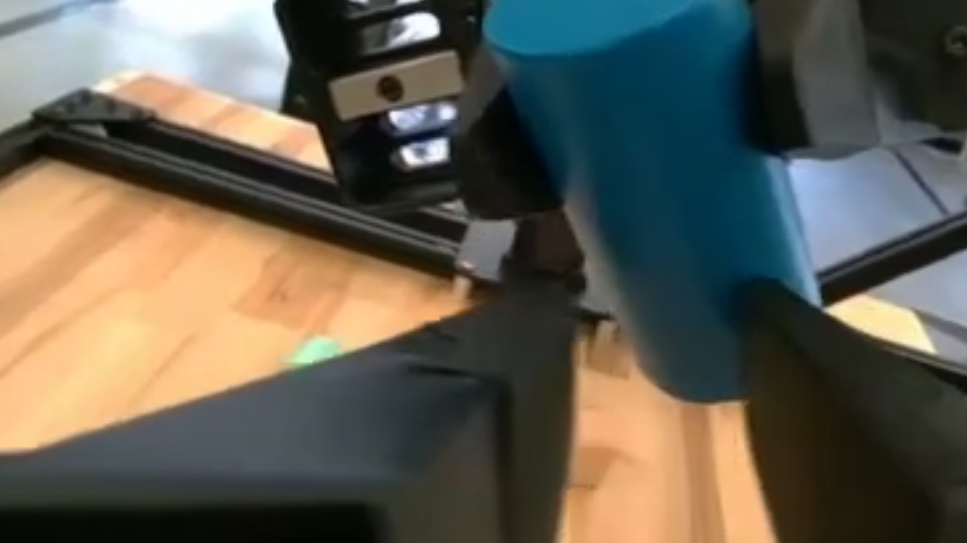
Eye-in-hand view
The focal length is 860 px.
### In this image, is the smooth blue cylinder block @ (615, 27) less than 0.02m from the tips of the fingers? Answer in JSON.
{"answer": false}

